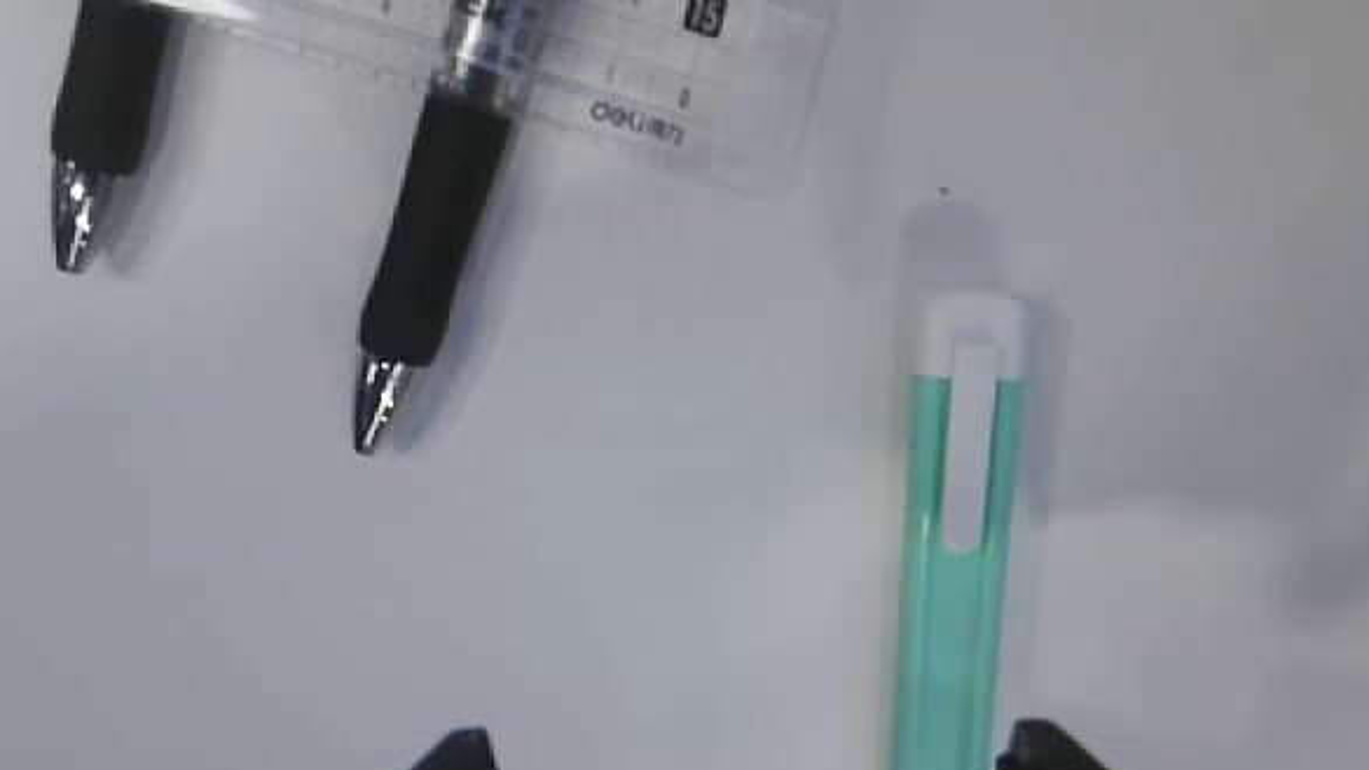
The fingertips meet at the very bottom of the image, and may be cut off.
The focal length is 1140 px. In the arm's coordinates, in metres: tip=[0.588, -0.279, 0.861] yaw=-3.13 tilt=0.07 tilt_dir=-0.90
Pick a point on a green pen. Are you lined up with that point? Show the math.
Green pen: at (970, 380)
Going straight down, the gripper lands at: (752, 536)
Offset right in the picture ≈ 0.030 m
Offset up in the picture ≈ 0.028 m
Picture right, in the arm's axes = (cos(yaw), sin(yaw)) = (cos(-3.13), sin(-3.13)) = (-1.000, -0.012)
Picture up, in the arm's axes = (-sin(yaw), cos(yaw)) = (0.012, -1.000)
Move = offset right × picture right + offset up × picture up = 0.030 × (-1.000, -0.012) + 0.028 × (0.012, -1.000) = (-0.030, -0.028) m
Target = tip + move = (0.588, -0.279) + (-0.030, -0.028) = (0.558, -0.307) m
Length of the move = √((-0.030)² + (-0.028)²) = 0.041 m
Lined up (within 0.02 m)? 0.041 ≥ 0.02, so no
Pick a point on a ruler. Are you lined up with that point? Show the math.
Ruler: at (705, 83)
Going straight down, the gripper lands at: (752, 536)
Offset right in the picture ≈ -0.007 m
Offset up in the picture ≈ 0.065 m
Picture right, in the arm's axes = (cos(yaw), sin(yaw)) = (cos(-3.13), sin(-3.13)) = (-1.000, -0.012)
Picture up, in the arm's axes = (-sin(yaw), cos(yaw)) = (0.012, -1.000)
Move = offset right × picture right + offset up × picture up = -0.007 × (-1.000, -0.012) + 0.065 × (0.012, -1.000) = (0.008, -0.065) m
Target = tip + move = (0.588, -0.279) + (0.008, -0.065) = (0.596, -0.344) m
Length of the move = √(0.008² + (-0.065)²) = 0.065 m
Lined up (within 0.02 m)? 0.065 ≥ 0.02, so no
